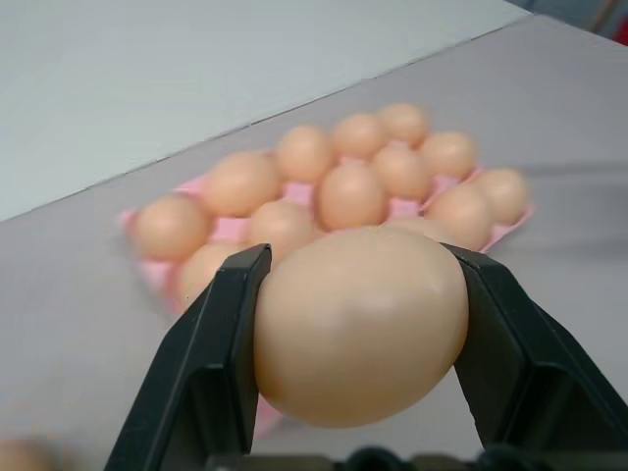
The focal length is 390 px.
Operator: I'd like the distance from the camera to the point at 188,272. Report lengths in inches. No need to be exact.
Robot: roughly 7 inches
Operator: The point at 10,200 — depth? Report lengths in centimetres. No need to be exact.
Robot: roughly 22 centimetres
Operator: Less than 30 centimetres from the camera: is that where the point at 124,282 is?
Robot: yes
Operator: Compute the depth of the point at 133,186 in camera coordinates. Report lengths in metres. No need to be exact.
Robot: roughly 0.24 metres
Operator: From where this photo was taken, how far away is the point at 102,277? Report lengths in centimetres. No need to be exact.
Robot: roughly 19 centimetres
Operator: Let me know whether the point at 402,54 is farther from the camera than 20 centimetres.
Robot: yes
